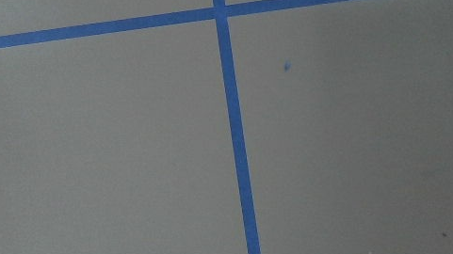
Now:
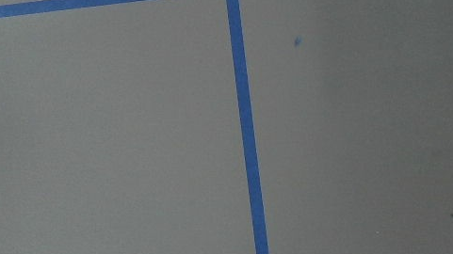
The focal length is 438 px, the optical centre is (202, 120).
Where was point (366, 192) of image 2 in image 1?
[358, 213]
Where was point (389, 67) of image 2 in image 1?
[377, 89]
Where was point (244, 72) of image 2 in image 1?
[235, 98]
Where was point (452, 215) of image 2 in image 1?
[443, 235]
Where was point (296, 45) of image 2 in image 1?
[285, 70]
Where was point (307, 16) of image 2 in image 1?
[296, 41]
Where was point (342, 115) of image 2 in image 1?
[332, 137]
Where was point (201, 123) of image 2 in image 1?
[194, 148]
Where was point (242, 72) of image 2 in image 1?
[233, 98]
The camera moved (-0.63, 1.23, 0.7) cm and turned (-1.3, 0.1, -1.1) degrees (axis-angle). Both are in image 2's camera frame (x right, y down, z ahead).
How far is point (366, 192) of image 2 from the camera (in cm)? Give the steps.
Same point in image 1: (358, 213)
Lens distortion: small
With the camera's turn undone = (358, 213) rotated by (1.3, -0.1, 1.1) degrees = (355, 206)
Parallax in y = 206 - 192 = 14 px
Pixels from centre = 206 - 120 = 86 px
Depth = (focal length × move down - pixels from centre × move ahead) / parallax = (438 × 1.23 - 86 × 0.7) / 14 = (538.74 - 60.2) / 14 = 478.54 / 14 = 34.2 cm
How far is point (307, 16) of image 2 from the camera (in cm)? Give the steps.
Same point in image 1: (296, 41)
Lens distortion: small
With the camera's turn undone = (296, 41) rotated by (1.3, -0.1, 1.1) degrees = (297, 33)
Parallax in y = 33 - 16 = 17 px
Pixels from centre = 33 - 120 = -87 px
Depth = (focal length × move down - pixels from centre × move ahead) / parallax = (438 × 1.23 - (-87) × 0.7) / 17 = (538.74 - (-60.9)) / 17 = 599.64 / 17 = 35.3 cm
